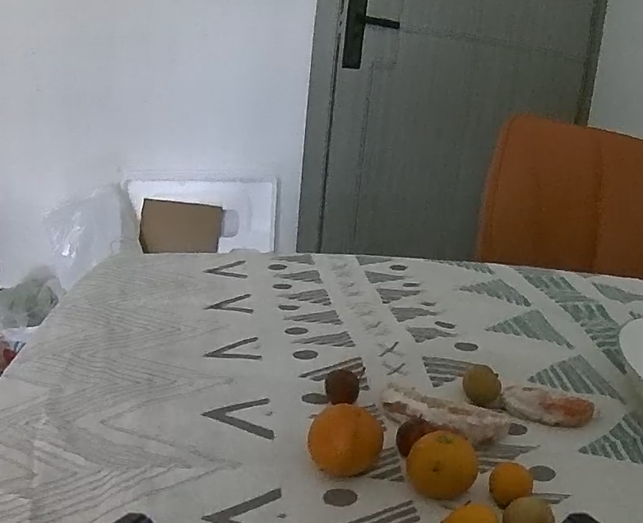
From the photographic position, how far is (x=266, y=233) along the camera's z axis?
1829 millimetres

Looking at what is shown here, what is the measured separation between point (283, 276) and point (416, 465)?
30.3 cm

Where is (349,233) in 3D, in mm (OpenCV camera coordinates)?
(83, -85, 1877)

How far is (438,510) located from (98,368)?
0.250 meters

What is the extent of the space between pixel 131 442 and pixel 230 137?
1508mm

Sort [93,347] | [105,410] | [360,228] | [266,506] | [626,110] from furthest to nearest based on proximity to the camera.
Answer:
1. [360,228]
2. [626,110]
3. [93,347]
4. [105,410]
5. [266,506]

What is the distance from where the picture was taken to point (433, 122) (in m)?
1.785

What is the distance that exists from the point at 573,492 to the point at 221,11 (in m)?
1.625

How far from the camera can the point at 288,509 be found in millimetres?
294

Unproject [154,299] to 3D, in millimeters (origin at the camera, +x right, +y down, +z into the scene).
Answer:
(-145, 30, 521)

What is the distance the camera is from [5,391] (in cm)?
36.9

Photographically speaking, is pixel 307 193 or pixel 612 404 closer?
pixel 612 404

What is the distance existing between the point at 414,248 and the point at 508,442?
1568mm

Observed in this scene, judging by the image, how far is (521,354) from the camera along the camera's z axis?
458mm

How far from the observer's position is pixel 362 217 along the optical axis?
6.108 ft

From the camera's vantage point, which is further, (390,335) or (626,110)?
(626,110)

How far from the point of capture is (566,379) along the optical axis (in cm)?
42.9

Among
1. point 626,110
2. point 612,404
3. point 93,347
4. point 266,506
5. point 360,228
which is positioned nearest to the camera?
point 266,506

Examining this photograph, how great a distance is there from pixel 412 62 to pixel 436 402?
4.980ft

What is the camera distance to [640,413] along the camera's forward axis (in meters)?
0.394

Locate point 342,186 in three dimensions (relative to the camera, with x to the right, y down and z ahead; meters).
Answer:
(0.061, -0.226, 1.825)

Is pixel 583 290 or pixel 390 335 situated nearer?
pixel 390 335

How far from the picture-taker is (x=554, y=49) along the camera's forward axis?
1.730 meters
